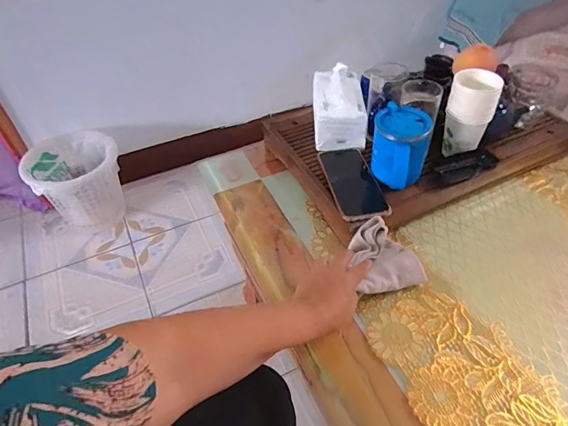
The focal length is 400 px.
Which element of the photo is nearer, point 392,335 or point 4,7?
point 392,335

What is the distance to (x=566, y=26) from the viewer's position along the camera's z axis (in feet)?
4.504

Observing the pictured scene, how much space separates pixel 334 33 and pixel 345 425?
1.262 meters

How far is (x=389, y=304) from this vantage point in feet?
1.865

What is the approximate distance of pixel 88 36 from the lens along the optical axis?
3.583 ft

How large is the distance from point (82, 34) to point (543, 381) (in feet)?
4.128

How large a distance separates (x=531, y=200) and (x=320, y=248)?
400mm

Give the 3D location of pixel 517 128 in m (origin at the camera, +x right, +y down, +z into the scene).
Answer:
(0.440, -0.158, 0.735)

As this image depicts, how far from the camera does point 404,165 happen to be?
60.1cm

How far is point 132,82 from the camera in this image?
135.4cm

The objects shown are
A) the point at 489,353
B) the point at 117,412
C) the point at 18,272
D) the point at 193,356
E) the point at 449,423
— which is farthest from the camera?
the point at 18,272

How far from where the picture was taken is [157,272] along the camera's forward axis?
1210 mm

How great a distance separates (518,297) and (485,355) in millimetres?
122

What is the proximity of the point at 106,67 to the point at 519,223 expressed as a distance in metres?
1.137

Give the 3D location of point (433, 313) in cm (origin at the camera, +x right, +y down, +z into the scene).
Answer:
(21.1, 14.2, 55.4)

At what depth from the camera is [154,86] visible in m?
1.383

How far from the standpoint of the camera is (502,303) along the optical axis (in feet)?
1.856

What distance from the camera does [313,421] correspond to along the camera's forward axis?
0.892 meters

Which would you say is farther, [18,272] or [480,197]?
[18,272]

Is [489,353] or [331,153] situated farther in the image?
[331,153]

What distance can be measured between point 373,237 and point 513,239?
24.9 cm

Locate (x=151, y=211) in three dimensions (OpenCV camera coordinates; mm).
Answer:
(-432, -3, 1358)

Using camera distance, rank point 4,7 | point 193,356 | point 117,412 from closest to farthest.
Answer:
1. point 117,412
2. point 193,356
3. point 4,7
